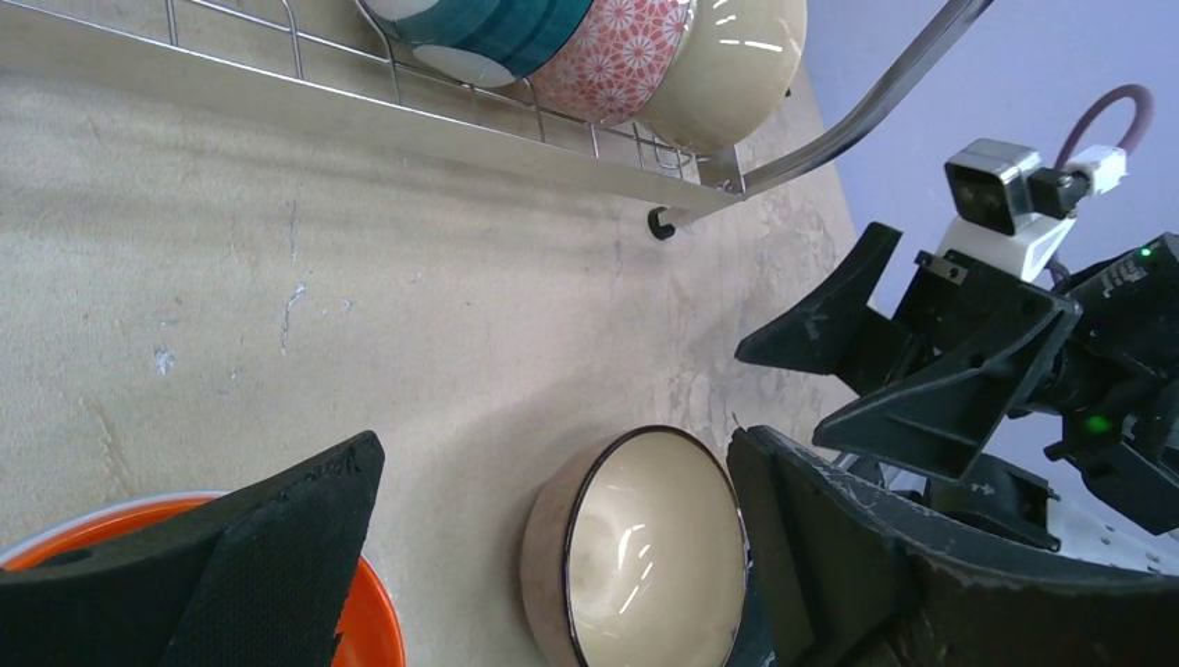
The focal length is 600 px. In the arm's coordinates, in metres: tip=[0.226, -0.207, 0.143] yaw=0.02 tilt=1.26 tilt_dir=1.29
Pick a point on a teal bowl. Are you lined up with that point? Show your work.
Teal bowl: pixel (502, 29)
Where the gripper would land if lowered straight down: (344, 474)
Error right in the picture ≈ -0.005 m, after correcting for the viewing angle (in raw pixels, the point is right of the landing spot)
Error up in the picture ≈ 0.150 m
Picture right, in the arm's axes = (cos(yaw), sin(yaw)) = (cos(0.02), sin(0.02)) = (1.000, 0.020)
Picture up, in the arm's axes = (-sin(yaw), cos(yaw)) = (-0.020, 1.000)
Move = error right * picture right + error up * picture up = -0.005 * (1.000, 0.020) + 0.150 * (-0.020, 1.000) = (-0.008, 0.150) m
Target = tip + move = (0.226, -0.207) + (-0.008, 0.150) = (0.218, -0.057) m
Length of the move = sqrt((-0.008)^2 + 0.150^2) = 0.150 m
Lined up (within 0.02 m)? 0.150 >= 0.02, so no
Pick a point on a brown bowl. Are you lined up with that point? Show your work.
Brown bowl: pixel (647, 556)
Where the gripper would land if lowered straight down: (344, 474)
Error right in the picture ≈ 0.169 m
Error up in the picture ≈ -0.035 m
Picture right, in the arm's axes = (cos(yaw), sin(yaw)) = (cos(0.02), sin(0.02)) = (1.000, 0.020)
Picture up, in the arm's axes = (-sin(yaw), cos(yaw)) = (-0.020, 1.000)
Move = error right * picture right + error up * picture up = 0.169 * (1.000, 0.020) + (-0.035) * (-0.020, 1.000) = (0.170, -0.032) m
Target = tip + move = (0.226, -0.207) + (0.170, -0.032) = (0.396, -0.239) m
Length of the move = sqrt(0.170^2 + (-0.032)^2) = 0.173 m
Lined up (within 0.02 m)? 0.173 >= 0.02, so no
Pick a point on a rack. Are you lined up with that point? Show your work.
Rack: pixel (417, 125)
Where the gripper would land if lowered straight down: (344, 474)
Error right in the picture ≈ -0.014 m, after correcting for the viewing angle (in raw pixels, the point is right of the landing spot)
Error up in the picture ≈ 0.126 m
Picture right, in the arm's axes = (cos(yaw), sin(yaw)) = (cos(0.02), sin(0.02)) = (1.000, 0.020)
Picture up, in the arm's axes = (-sin(yaw), cos(yaw)) = (-0.020, 1.000)
Move = error right * picture right + error up * picture up = -0.014 * (1.000, 0.020) + 0.126 * (-0.020, 1.000) = (-0.017, 0.126) m
Target = tip + move = (0.226, -0.207) + (-0.017, 0.126) = (0.209, -0.081) m
Length of the move = sqrt((-0.017)^2 + 0.126^2) = 0.127 m
Lined up (within 0.02 m)? 0.127 >= 0.02, so no
